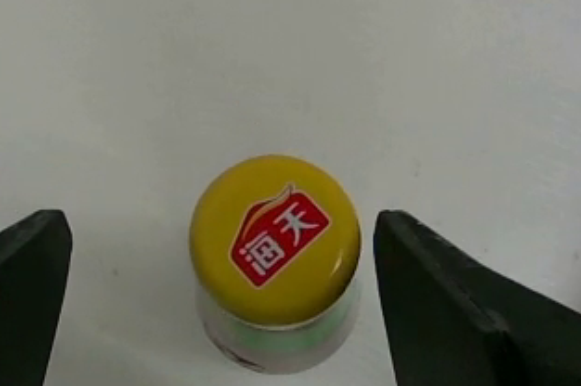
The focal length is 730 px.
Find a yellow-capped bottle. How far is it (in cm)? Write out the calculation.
Position in the image: (277, 234)
Edges: (193, 264), (355, 264)
Apparent size = 355 − 193 = 162 px
True size ≈ 3.1 cm
Depth = focal length × true size ÷ apparent size = 730 × 3.1 ÷ 162 = 14.0 cm
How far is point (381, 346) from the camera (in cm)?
31.1
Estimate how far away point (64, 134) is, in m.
0.348
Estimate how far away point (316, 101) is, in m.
0.345
